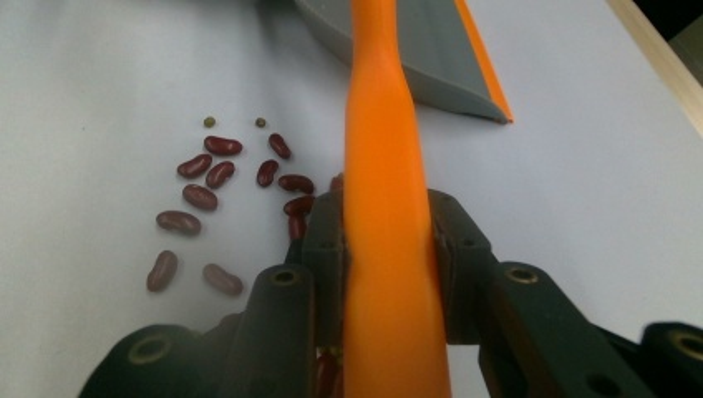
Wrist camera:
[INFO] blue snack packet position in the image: No blue snack packet visible
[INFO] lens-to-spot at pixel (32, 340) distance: 0.114 metres
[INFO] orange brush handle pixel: (385, 208)
